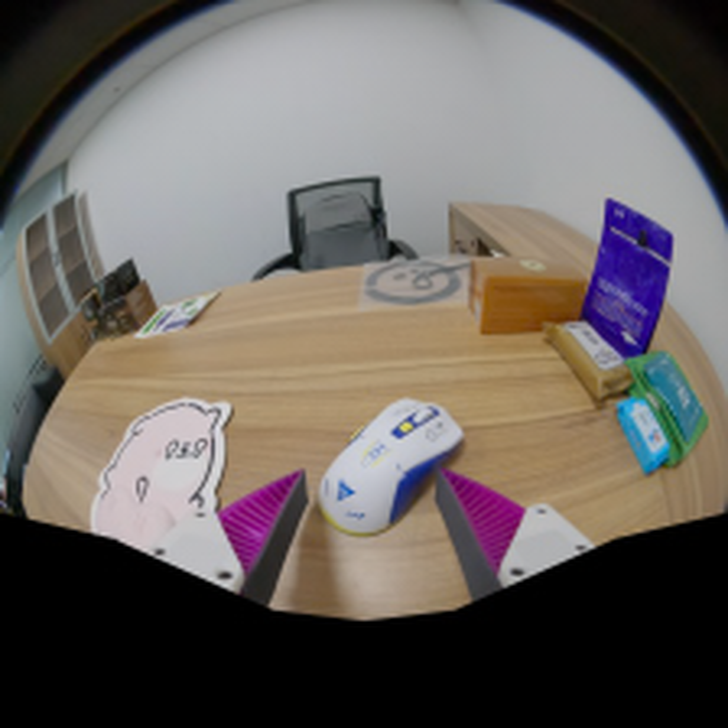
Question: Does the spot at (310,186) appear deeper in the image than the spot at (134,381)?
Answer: yes

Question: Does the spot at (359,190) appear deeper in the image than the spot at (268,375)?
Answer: yes

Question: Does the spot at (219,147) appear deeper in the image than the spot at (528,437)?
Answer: yes

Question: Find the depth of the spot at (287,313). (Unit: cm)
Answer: 48.2

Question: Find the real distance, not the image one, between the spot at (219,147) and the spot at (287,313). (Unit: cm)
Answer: 165.0

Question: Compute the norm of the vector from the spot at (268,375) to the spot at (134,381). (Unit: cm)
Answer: 30.0

